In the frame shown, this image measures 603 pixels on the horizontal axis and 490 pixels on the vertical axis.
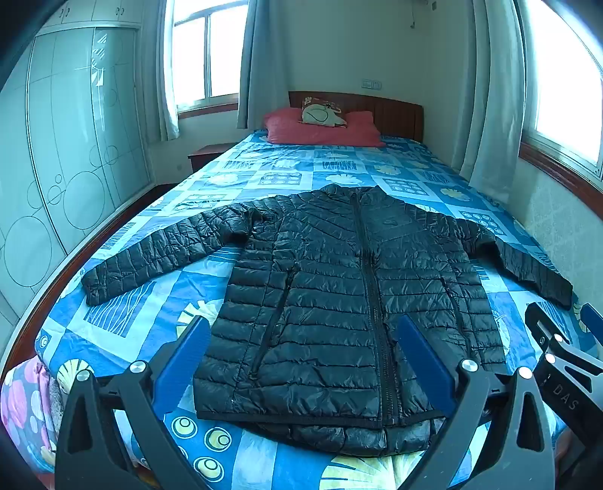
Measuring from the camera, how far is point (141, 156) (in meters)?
1.88

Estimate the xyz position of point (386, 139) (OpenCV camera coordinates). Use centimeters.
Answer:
(63.8, -89.2, 155.9)

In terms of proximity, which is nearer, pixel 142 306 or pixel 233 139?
pixel 142 306

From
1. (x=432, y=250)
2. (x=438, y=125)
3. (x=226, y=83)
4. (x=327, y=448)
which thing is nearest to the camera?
(x=327, y=448)

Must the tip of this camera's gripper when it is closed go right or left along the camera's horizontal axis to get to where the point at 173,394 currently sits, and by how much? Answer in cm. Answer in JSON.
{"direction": "left", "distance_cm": 4.9}

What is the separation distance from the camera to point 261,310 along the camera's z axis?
34.5 cm

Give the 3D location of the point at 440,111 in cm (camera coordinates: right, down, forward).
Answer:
(97.9, -102.6, 120.5)

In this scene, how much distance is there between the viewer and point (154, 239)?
1.545ft

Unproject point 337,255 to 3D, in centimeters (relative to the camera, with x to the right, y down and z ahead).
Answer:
(6.6, 0.4, 44.9)

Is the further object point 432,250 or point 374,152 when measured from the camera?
point 374,152

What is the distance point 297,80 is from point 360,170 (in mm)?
1254

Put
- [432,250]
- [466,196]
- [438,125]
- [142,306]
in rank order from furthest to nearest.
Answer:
[438,125]
[466,196]
[432,250]
[142,306]

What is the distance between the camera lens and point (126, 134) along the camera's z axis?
5.149ft

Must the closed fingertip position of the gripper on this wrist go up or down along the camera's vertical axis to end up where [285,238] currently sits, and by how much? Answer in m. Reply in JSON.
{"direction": "up", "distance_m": 0.066}

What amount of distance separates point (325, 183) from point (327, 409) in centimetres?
73.3

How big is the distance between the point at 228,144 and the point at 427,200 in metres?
1.79

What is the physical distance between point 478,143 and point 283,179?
0.88m

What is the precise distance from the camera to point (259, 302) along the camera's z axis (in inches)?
14.04

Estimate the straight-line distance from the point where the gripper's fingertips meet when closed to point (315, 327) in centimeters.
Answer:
20.4

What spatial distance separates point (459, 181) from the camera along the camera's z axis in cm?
93.1

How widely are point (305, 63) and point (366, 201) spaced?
64.10 inches

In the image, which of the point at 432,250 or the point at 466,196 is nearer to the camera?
the point at 432,250

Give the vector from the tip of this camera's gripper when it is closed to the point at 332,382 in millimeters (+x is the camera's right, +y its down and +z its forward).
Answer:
(34, 121, 115)

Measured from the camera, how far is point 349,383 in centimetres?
24.4

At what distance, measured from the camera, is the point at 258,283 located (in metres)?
0.39

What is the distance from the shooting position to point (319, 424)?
200 millimetres

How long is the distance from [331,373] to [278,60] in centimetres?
203.2
